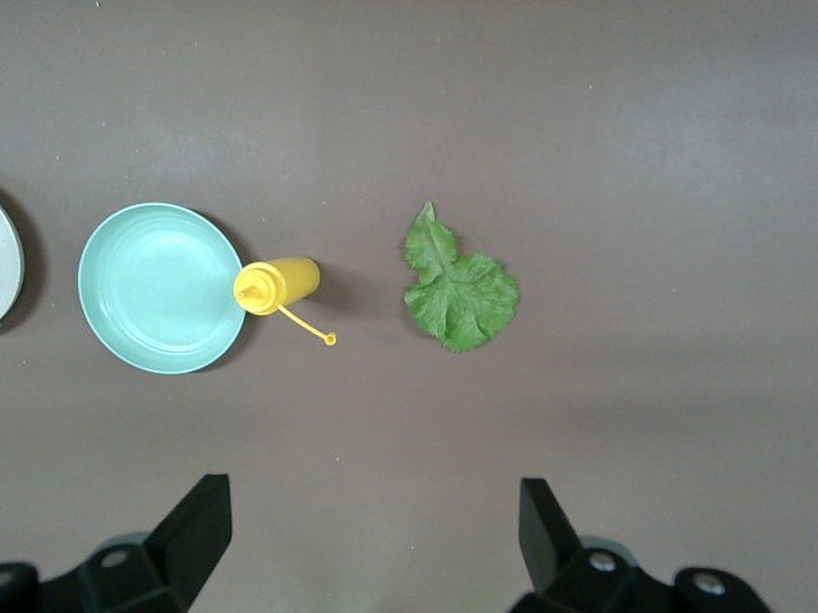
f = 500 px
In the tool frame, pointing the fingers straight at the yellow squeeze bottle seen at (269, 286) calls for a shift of 4.4 inches left and 1.9 inches up.
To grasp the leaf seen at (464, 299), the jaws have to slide right.
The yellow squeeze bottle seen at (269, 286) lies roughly 11.7 inches from the fingertips.
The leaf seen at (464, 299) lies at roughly 22.3 inches from the camera.
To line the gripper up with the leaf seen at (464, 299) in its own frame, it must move 0.9 inches up.
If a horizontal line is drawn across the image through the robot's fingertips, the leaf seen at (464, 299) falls above it.
